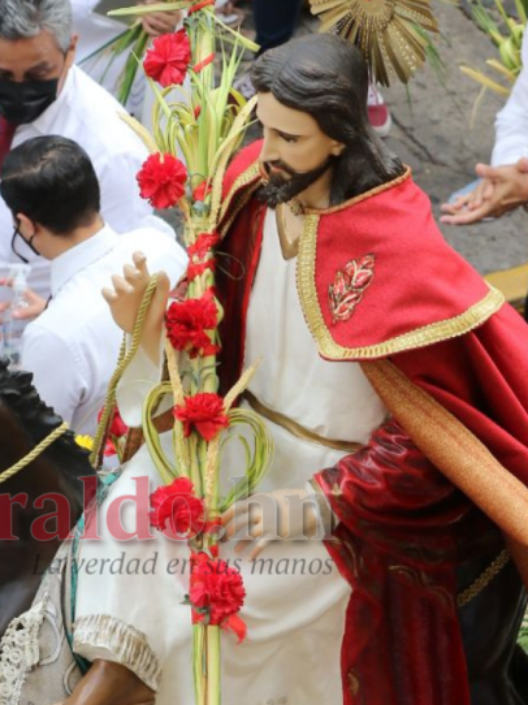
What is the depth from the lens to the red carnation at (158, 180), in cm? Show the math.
Edge pixels: (161, 152), (161, 209)
True size across the line of sight ≈ 13.9 cm
Size in pixels = 209 - 152 = 57 px
Focal length ≈ 3300 px
Depth = focal length · true size / size in pixels = 3300 · 13.9 / 57 = 804.7 cm
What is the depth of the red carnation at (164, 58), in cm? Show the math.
Edge pixels: (167, 33), (167, 87)
True size across the line of sight ≈ 13.3 cm
Size in pixels = 87 - 33 = 54 px
Depth = focal length · true size / size in pixels = 3300 · 13.3 / 54 = 812.8 cm
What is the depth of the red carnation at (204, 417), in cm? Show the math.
Edge pixels: (175, 417), (228, 417)
True size across the line of sight ≈ 12.5 cm
Size in pixels = 228 - 175 = 53 px
Depth = focal length · true size / size in pixels = 3300 · 12.5 / 53 = 778.3 cm
